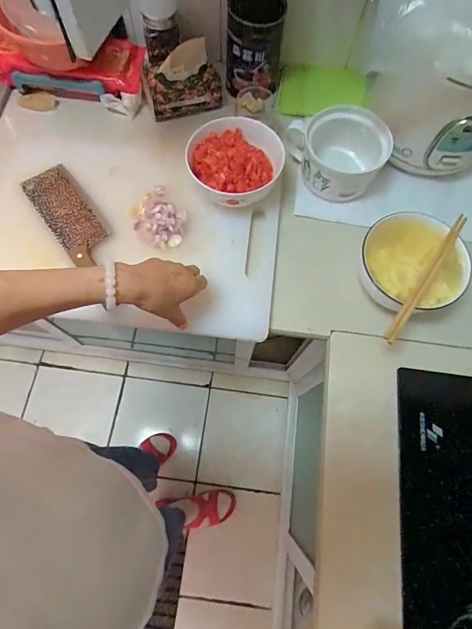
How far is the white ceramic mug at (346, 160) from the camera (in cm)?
61.5
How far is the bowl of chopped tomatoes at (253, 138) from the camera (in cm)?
58.9
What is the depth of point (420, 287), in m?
0.499
